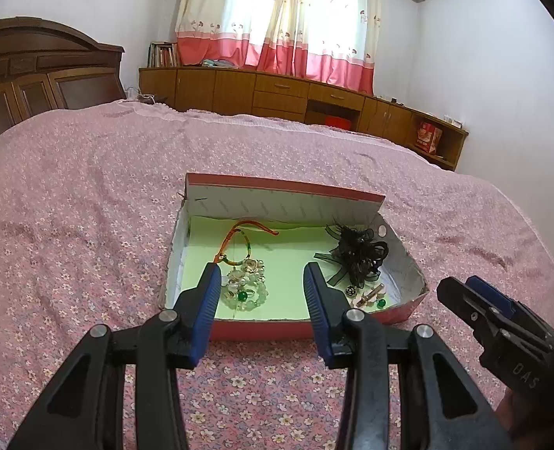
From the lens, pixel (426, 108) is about 208 centimetres away.
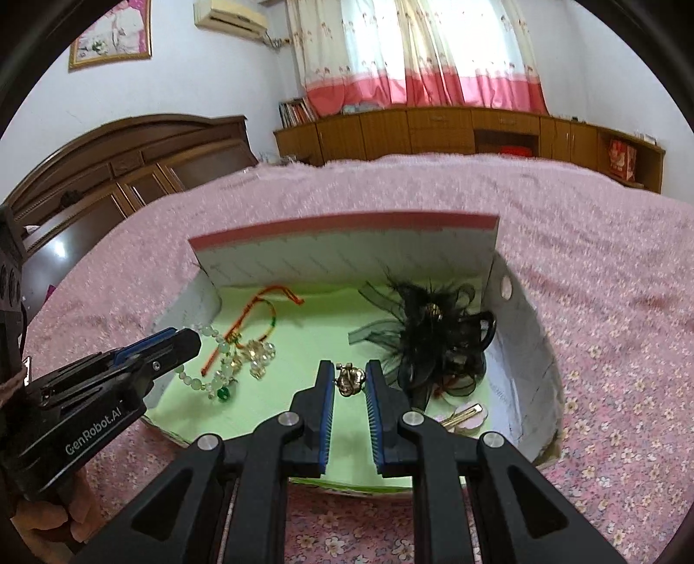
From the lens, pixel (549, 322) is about 17 centimetres away.
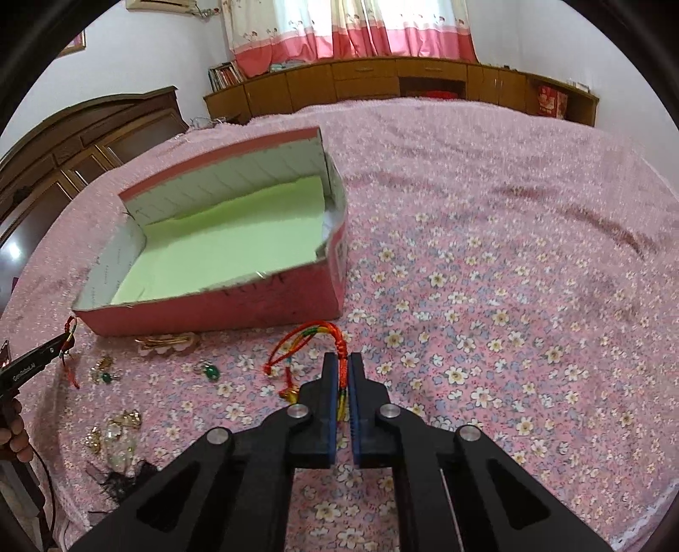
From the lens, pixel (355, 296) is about 18 centimetres away.
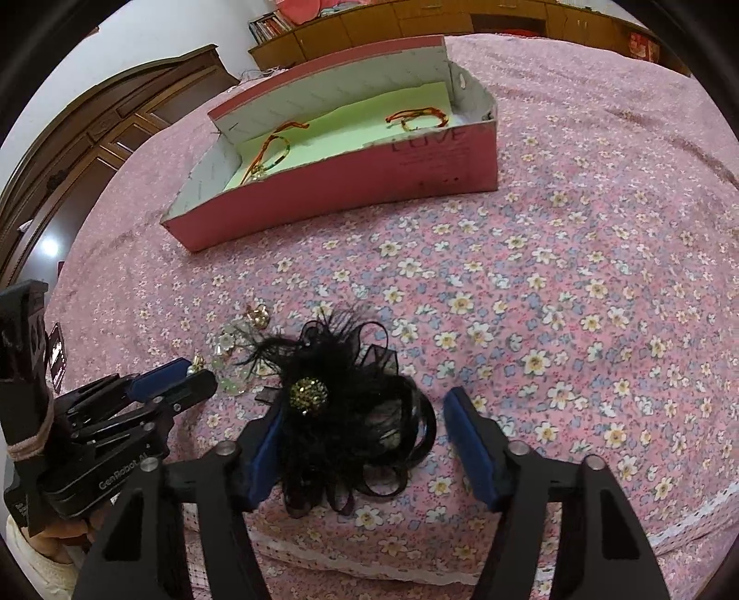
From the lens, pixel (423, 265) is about 14 centimetres away.
